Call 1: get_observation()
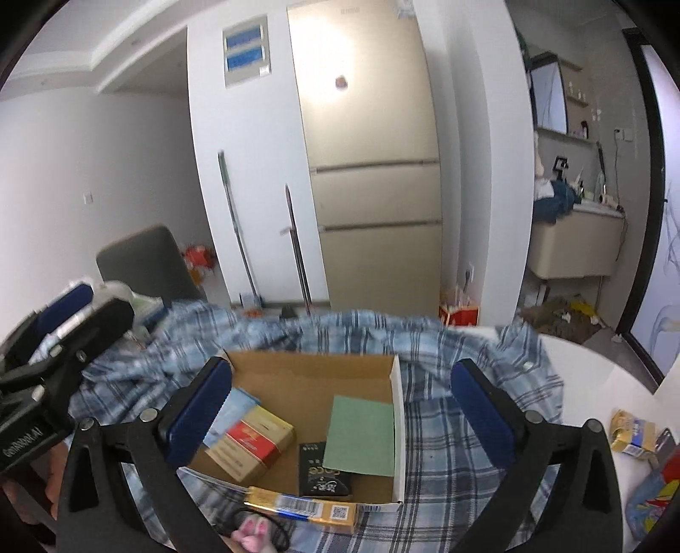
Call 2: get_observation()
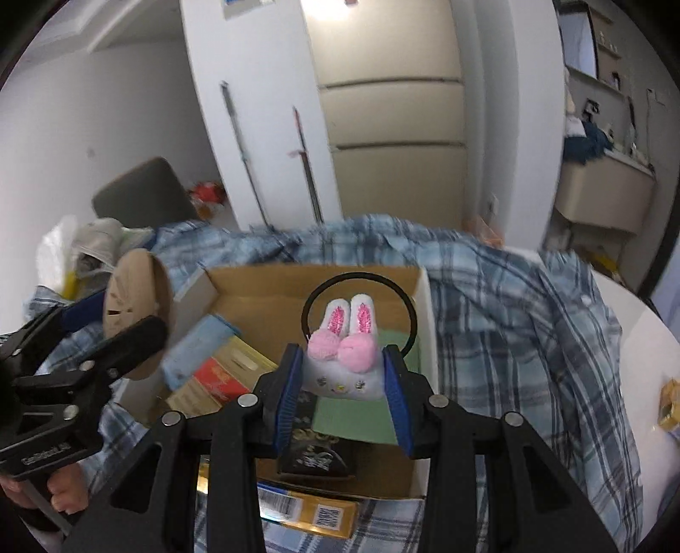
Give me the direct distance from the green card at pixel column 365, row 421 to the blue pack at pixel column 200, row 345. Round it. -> 6 in.
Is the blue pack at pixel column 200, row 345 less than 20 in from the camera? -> Yes.
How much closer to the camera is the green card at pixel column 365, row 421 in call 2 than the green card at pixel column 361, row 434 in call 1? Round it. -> 3 in.
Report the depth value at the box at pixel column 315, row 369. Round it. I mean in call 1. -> 13 in.
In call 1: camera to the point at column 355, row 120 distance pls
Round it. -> 34 in.
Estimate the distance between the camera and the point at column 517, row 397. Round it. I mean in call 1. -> 8 in.
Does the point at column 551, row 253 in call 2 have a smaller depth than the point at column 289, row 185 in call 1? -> Yes.
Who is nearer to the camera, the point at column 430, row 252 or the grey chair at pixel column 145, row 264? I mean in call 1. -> The grey chair at pixel column 145, row 264.
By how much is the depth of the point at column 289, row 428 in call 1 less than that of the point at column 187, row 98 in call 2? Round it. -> 75 in.
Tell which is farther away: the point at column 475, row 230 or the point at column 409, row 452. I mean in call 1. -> The point at column 475, row 230.
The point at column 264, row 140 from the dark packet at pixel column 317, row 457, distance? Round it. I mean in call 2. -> 65 in.
